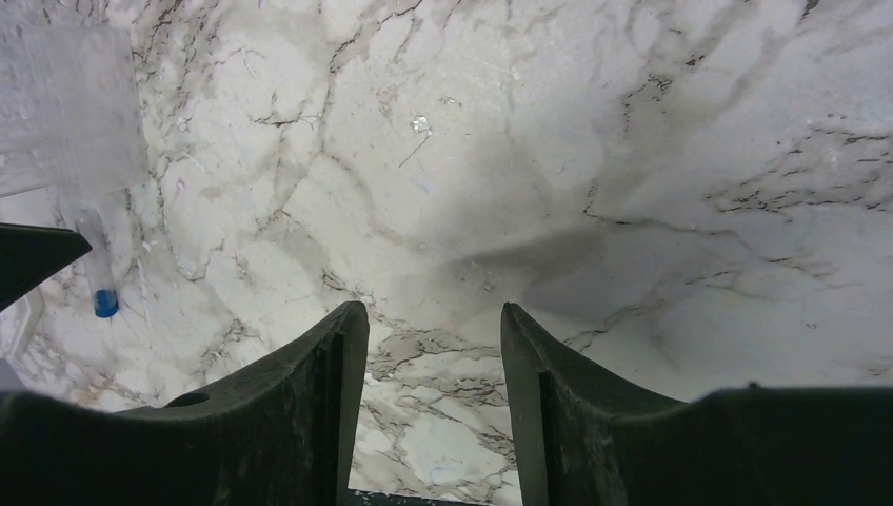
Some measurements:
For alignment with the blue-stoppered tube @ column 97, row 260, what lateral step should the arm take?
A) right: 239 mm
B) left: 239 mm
B)
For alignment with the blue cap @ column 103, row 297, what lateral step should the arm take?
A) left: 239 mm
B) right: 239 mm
A)
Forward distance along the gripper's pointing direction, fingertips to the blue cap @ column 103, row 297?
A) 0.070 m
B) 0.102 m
B)
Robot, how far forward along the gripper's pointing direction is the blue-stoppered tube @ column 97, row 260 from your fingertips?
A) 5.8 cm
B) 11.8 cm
B)
